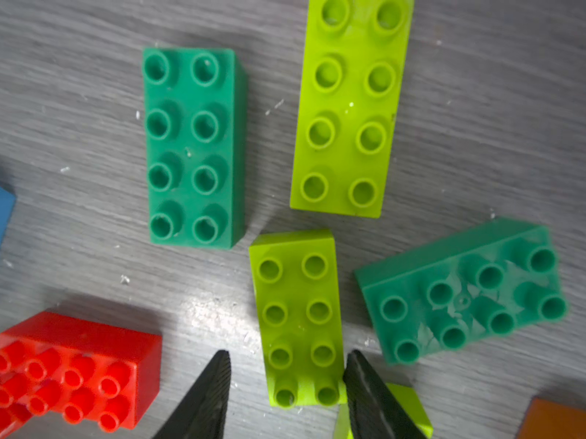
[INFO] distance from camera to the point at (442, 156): 9.8 centimetres
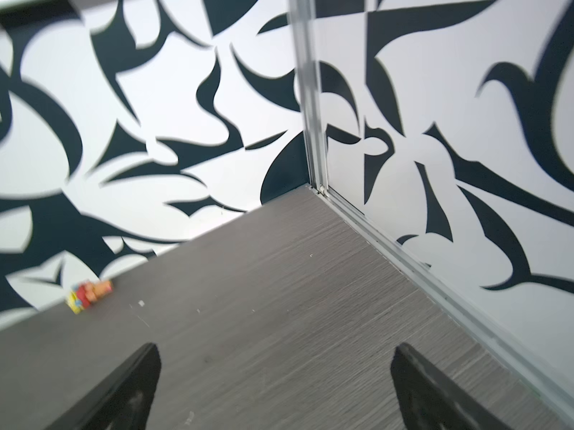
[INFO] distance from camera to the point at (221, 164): 49.9 centimetres
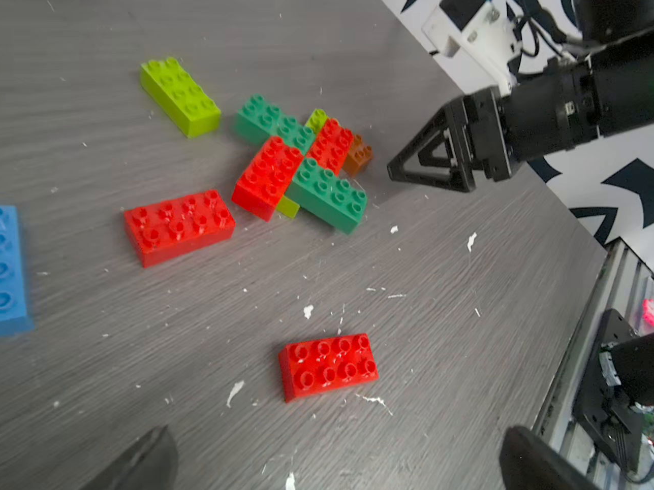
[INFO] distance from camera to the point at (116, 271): 21.8 centimetres
